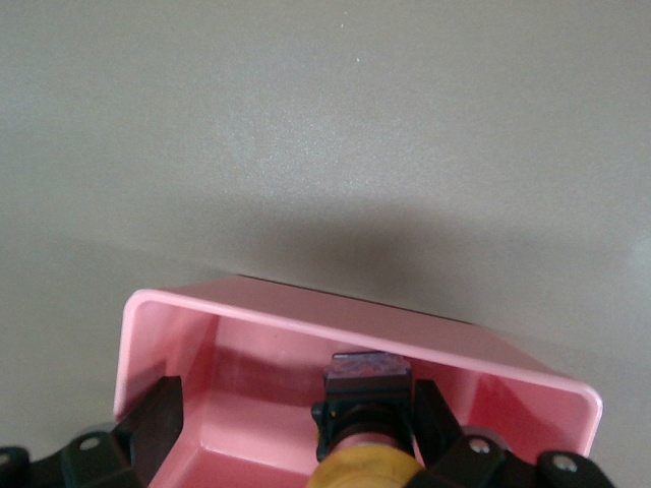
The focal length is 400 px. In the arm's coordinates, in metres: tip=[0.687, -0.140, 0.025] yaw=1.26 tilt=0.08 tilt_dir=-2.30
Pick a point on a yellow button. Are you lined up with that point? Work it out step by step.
Yellow button: at (364, 469)
Where the gripper would land: (309, 364)
Gap right in the image ≈ 0.024 m
Gap up in the image ≈ 0.001 m
Image right, in the arm's axes = (cos(yaw), sin(yaw)) = (cos(1.26), sin(1.26)) = (0.306, 0.952)
Image up, in the arm's axes = (-sin(yaw), cos(yaw)) = (-0.952, 0.306)
Move = gap right × image right + gap up × image up = 0.024 × (0.306, 0.952) + 0.001 × (-0.952, 0.306) = (0.006, 0.023) m
Target = tip + move = (0.687, -0.140) + (0.006, 0.023) = (0.693, -0.117) m
Length of the move = √(0.006² + 0.023²) = 0.024 m
Lined up (within 0.02 m)? 0.024 ≥ 0.02, so no
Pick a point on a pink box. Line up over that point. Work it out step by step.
Pink box: at (162, 311)
Where the gripper would land: (309, 364)
Gap right in the image ≈ -0.043 m
Gap up in the image ≈ 0.040 m
Image right, in the arm's axes = (cos(yaw), sin(yaw)) = (cos(1.26), sin(1.26)) = (0.306, 0.952)
Image up, in the arm's axes = (-sin(yaw), cos(yaw)) = (-0.952, 0.306)
Move = gap right × image right + gap up × image up = -0.043 × (0.306, 0.952) + 0.040 × (-0.952, 0.306) = (-0.051, -0.029) m
Target = tip + move = (0.687, -0.140) + (-0.051, -0.029) = (0.636, -0.169) m
Length of the move = √((-0.051)² + (-0.029)²) = 0.059 m
Lined up before the move (within 0.02 m)? 0.059 ≥ 0.02, so no
